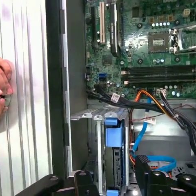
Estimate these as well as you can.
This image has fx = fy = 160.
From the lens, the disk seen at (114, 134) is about 8.7 inches away.
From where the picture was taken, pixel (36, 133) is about 17.1 inches away.
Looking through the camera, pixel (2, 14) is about 17.3 inches away.
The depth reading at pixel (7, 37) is 17.3 inches.
